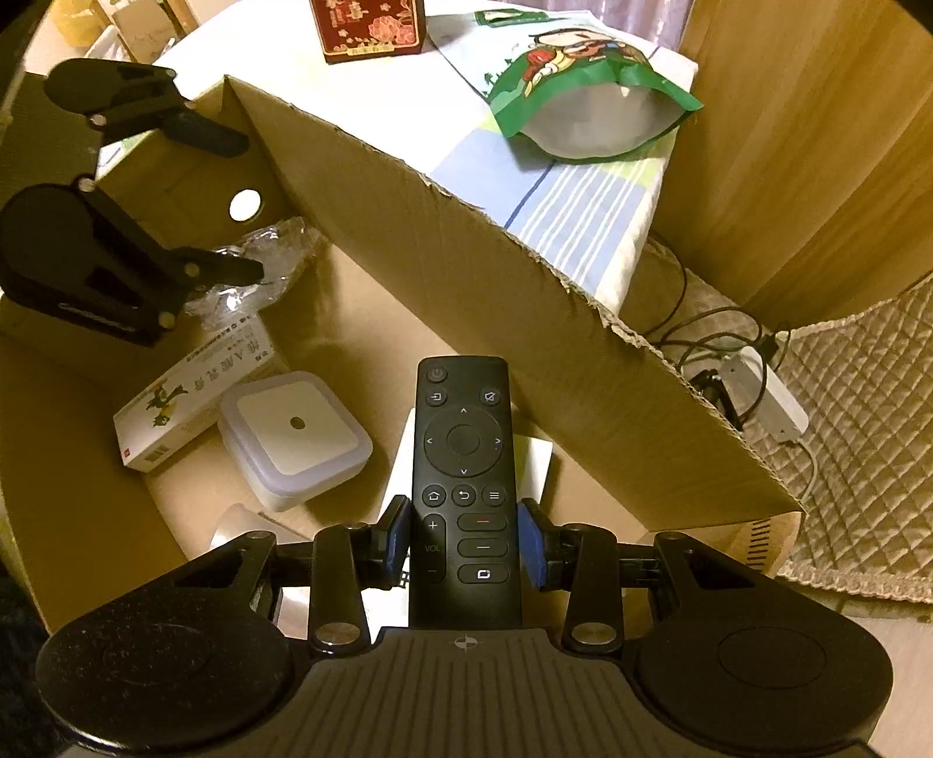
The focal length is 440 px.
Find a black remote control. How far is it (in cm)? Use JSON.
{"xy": [465, 530], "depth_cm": 13.2}
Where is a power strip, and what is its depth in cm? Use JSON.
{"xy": [779, 411], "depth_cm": 48.7}
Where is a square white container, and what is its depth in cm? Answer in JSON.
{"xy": [290, 435], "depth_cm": 18.6}
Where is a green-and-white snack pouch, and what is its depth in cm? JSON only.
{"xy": [575, 83], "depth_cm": 22.2}
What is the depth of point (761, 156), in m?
0.413
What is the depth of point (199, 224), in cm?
22.6
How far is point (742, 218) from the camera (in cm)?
53.0
